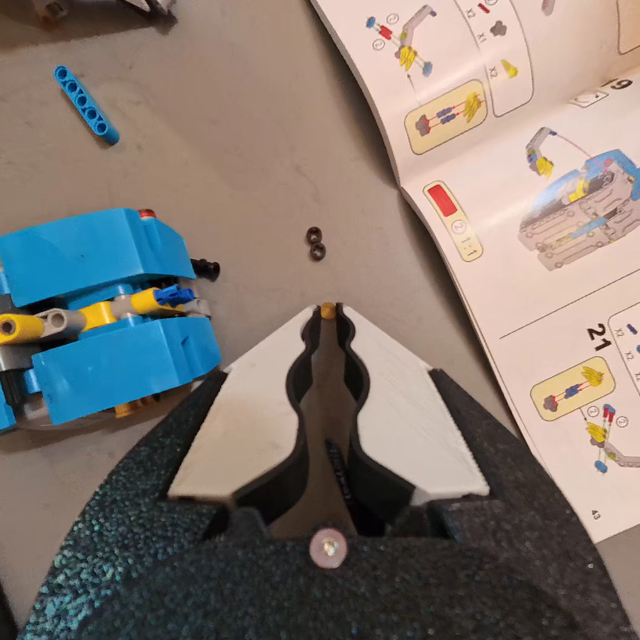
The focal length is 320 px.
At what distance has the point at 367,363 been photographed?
0.097 meters

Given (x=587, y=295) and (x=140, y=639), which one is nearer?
(x=140, y=639)

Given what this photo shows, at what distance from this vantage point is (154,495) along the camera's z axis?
2.45 inches

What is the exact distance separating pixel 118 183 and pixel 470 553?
0.202 meters

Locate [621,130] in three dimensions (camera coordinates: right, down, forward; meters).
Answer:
(0.124, -0.077, 0.133)

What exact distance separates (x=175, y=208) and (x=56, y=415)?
10.6 cm

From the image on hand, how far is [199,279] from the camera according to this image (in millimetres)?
163

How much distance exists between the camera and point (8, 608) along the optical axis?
6.35 inches

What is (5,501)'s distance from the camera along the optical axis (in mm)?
166

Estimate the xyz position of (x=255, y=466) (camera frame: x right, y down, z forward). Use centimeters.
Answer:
(-1.3, 3.1, 6.7)

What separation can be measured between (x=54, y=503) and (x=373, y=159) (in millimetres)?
232

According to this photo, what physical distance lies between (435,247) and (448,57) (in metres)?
0.075

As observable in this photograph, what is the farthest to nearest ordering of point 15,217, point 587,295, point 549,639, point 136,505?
point 15,217 > point 587,295 > point 136,505 > point 549,639

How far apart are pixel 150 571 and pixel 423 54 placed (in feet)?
0.612

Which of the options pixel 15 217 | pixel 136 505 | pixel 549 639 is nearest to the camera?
pixel 549 639

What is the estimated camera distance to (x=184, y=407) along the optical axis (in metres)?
0.083

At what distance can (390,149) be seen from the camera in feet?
0.482

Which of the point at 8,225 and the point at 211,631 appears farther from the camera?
the point at 8,225

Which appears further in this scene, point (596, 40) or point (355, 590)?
point (596, 40)

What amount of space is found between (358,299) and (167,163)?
11.6 centimetres

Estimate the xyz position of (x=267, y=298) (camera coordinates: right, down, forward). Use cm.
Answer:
(-2.5, -1.0, 16.0)

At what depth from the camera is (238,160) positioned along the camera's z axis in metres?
0.165

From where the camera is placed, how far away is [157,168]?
0.553 ft
